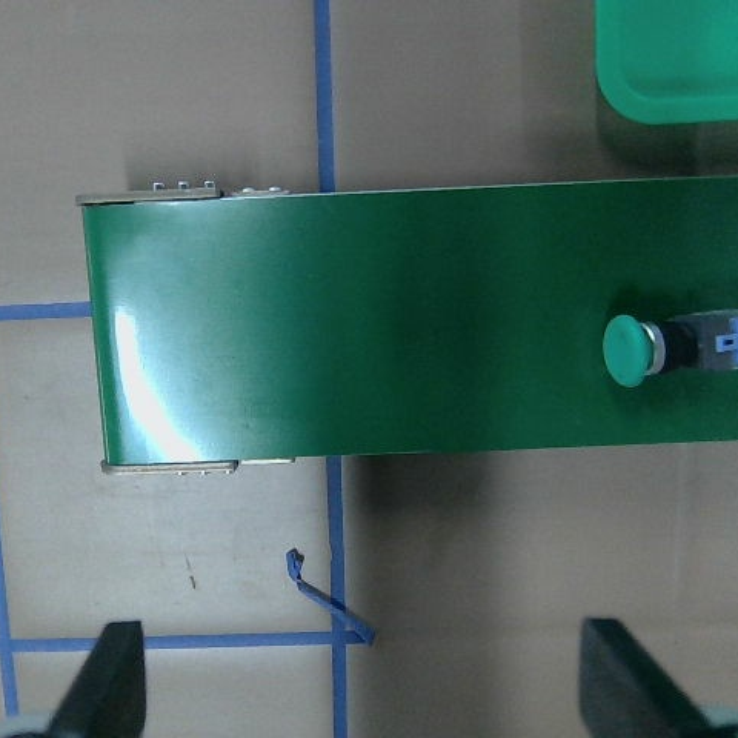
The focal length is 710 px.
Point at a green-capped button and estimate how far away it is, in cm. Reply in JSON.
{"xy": [629, 349], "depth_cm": 37.8}
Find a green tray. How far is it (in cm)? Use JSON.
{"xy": [677, 60], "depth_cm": 44.9}
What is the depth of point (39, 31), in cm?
45.2
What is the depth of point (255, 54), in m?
0.453
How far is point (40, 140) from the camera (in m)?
0.462
